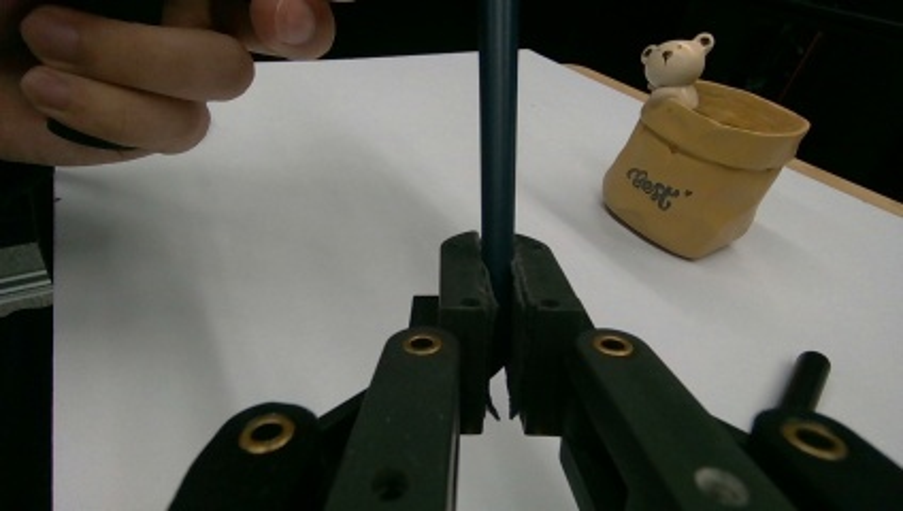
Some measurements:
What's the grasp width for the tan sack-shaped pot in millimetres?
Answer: Approx. 73 millimetres
